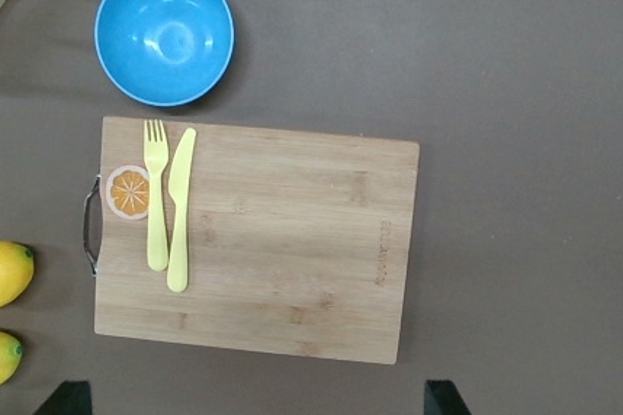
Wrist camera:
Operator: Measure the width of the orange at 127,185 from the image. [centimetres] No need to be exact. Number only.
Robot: 4
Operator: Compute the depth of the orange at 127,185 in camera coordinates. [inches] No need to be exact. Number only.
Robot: 23
